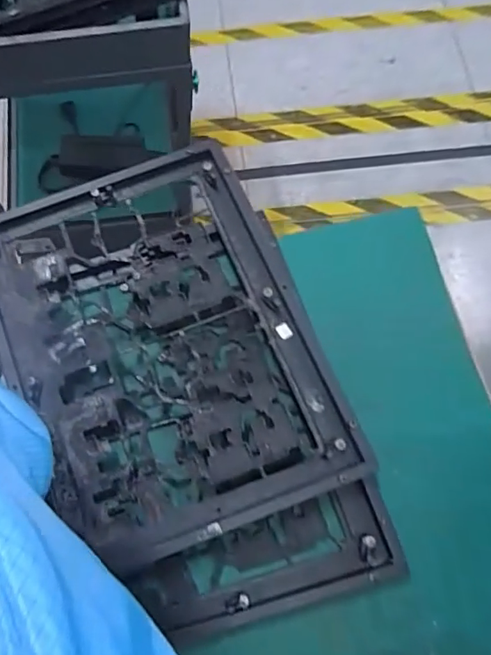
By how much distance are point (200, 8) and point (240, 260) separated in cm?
160.1

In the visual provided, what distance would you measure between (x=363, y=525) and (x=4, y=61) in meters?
0.657

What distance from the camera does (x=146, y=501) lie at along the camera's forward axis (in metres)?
0.377

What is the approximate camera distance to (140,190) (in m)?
0.472

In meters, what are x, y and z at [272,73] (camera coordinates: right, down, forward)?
(0.042, -0.675, 1.377)

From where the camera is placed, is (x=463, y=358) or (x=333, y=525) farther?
(x=463, y=358)

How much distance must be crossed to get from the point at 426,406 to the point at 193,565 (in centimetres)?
25.0

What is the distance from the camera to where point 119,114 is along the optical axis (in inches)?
42.98

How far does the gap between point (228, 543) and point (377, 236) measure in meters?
0.316

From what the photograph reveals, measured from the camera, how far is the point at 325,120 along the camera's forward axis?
1368 millimetres

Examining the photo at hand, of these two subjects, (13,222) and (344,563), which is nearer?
(344,563)

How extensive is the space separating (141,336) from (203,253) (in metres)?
0.098

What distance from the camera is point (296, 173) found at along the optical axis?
130.0cm

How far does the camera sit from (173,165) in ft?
1.560

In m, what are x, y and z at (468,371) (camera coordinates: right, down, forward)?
(0.189, 0.043, 0.473)

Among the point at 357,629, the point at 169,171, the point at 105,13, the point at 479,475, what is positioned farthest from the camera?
the point at 105,13

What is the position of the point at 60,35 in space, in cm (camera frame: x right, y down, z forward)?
(-23.2, -34.8, 56.8)

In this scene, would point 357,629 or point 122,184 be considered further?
point 122,184

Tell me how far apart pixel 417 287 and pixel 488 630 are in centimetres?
28.9

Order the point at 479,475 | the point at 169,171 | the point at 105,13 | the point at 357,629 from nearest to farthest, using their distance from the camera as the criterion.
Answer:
the point at 357,629 → the point at 479,475 → the point at 169,171 → the point at 105,13

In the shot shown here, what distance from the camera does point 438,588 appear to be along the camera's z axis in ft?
1.334

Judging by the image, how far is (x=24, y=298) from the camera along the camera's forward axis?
1.375 feet

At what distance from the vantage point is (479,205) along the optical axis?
1.330 m
